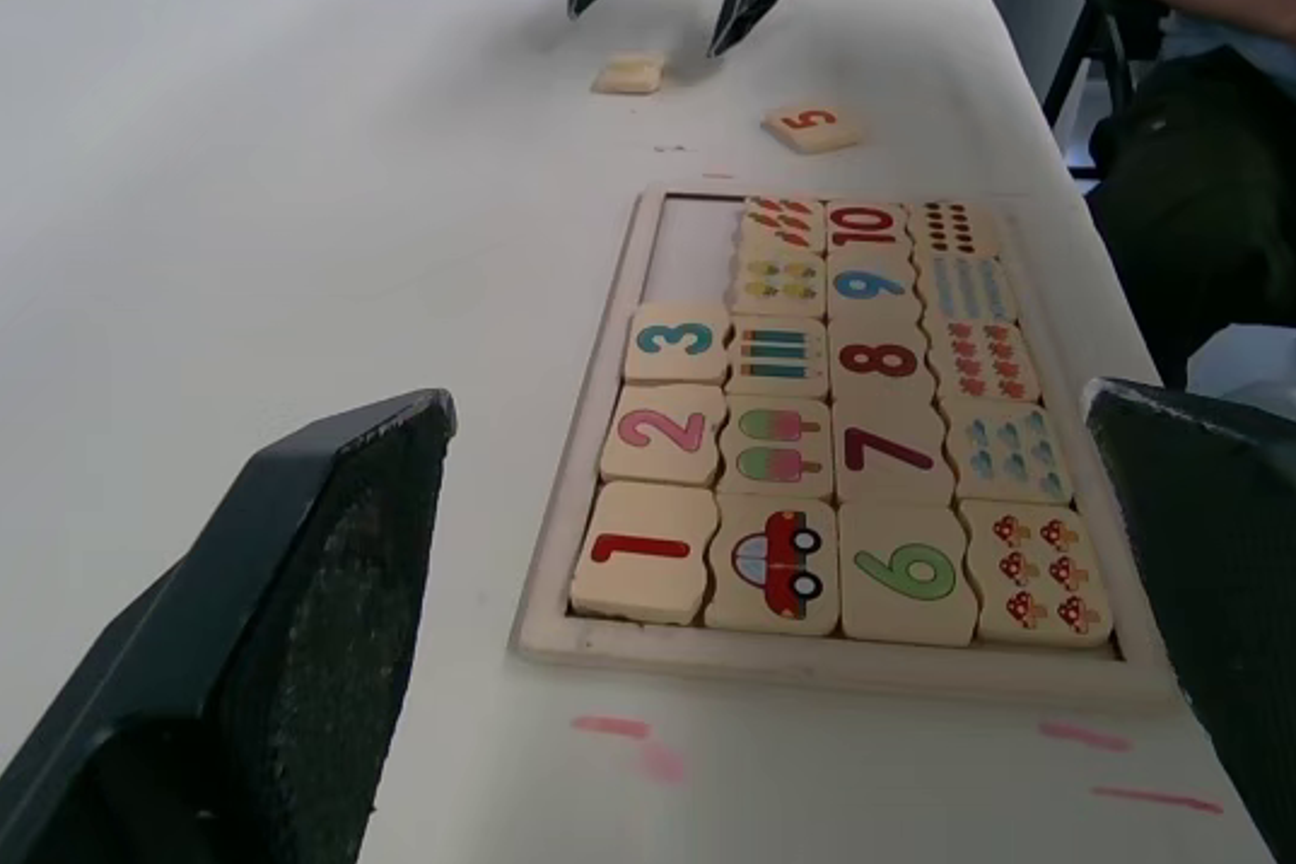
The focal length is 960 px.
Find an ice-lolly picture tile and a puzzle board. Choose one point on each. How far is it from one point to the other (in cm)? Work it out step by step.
Ice-lolly picture tile: at (775, 546), depth ≈ 21.2 cm
Puzzle board: at (831, 481), depth ≈ 22.9 cm
Offset in the image plane ≈ 1.9 cm
Depth offset = 22.9 - 21.2 = 1.7 cm
Total distance = sqrt(offset in the image plane^2 + depth offset^2) = sqrt(1.9^2 + 1.7^2) = 2.5 cm
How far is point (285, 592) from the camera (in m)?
0.062
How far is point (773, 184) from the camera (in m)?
0.363
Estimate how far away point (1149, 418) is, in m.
0.091
